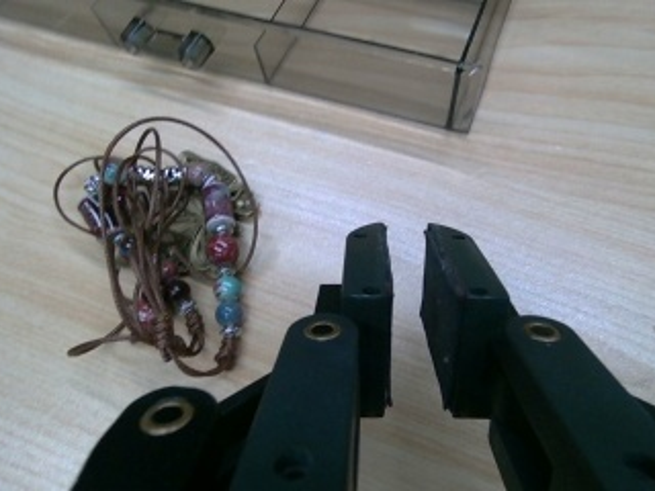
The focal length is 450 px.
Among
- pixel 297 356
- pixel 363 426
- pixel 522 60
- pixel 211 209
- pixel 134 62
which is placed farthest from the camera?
pixel 134 62

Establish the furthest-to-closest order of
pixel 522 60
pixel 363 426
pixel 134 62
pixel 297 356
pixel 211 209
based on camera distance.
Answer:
pixel 134 62
pixel 522 60
pixel 211 209
pixel 363 426
pixel 297 356

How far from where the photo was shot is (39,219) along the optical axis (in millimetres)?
160

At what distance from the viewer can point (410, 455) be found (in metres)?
0.11

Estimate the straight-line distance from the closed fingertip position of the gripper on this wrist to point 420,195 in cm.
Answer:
4.3

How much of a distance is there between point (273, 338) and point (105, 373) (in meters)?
0.05

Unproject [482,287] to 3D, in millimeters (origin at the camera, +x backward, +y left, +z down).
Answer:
(-74, -27, 7)

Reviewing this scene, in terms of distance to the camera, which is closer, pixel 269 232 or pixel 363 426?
pixel 363 426

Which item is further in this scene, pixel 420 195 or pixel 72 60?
pixel 72 60

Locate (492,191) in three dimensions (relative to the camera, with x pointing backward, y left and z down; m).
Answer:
(-0.143, -0.055, -0.018)

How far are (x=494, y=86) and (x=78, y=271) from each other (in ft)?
0.52

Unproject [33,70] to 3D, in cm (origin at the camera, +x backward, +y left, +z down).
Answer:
(-19.6, 12.2, -7.3)

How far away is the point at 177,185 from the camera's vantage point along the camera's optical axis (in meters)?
0.15

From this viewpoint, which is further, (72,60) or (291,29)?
(72,60)

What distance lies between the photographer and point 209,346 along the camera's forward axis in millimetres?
132

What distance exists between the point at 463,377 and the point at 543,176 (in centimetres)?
9.4

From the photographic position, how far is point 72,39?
20.1cm

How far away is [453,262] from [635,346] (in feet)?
0.24

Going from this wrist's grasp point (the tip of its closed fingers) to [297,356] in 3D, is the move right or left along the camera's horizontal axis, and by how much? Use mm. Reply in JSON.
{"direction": "left", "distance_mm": 23}

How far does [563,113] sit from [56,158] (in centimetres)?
18.6

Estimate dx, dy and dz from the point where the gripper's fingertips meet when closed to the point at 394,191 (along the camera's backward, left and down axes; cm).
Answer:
(-3.6, -0.3, -2.5)

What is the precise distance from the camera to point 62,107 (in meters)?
0.18

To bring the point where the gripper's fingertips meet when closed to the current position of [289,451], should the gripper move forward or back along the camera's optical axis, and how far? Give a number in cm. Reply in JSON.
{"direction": "back", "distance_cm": 6.2}

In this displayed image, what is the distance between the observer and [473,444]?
0.11 meters

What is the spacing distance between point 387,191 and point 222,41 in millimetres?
81

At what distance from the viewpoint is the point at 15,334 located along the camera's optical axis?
142mm

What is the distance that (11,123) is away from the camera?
18.3 centimetres
